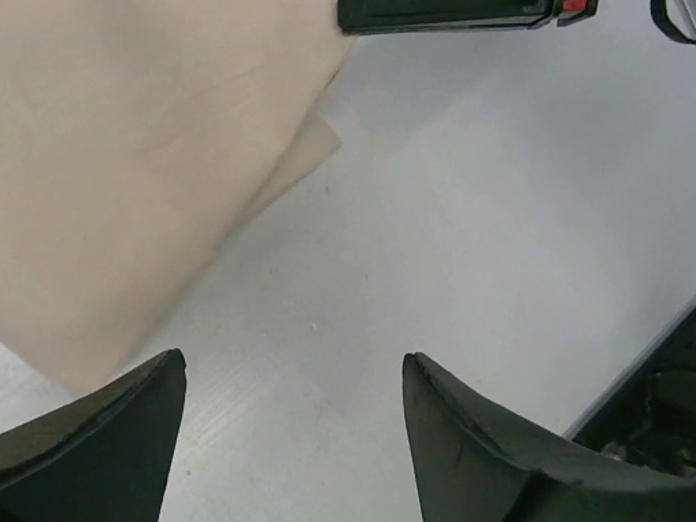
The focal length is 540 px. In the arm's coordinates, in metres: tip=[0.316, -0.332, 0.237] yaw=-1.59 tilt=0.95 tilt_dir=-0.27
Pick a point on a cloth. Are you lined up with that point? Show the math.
Cloth: pixel (87, 219)
Spot straight below the gripper: (199, 331)
Error right in the image ≈ -0.065 m
Error up in the image ≈ 0.060 m
Image right, in the arm's axes = (cos(yaw), sin(yaw)) = (cos(-1.59), sin(-1.59)) = (-0.019, -1.000)
Image up, in the arm's axes = (-sin(yaw), cos(yaw)) = (1.000, -0.019)
Move = error right · image right + error up · image up = -0.065 · (-0.019, -1.000) + 0.060 · (1.000, -0.019) = (0.061, 0.064) m
Goal = tip + move = (0.316, -0.332) + (0.061, 0.064) = (0.377, -0.268) m
Length of the move = √(0.061² + 0.064²) = 0.088 m
Lined up (within 0.02 m)? 0.088 ≥ 0.02, so no
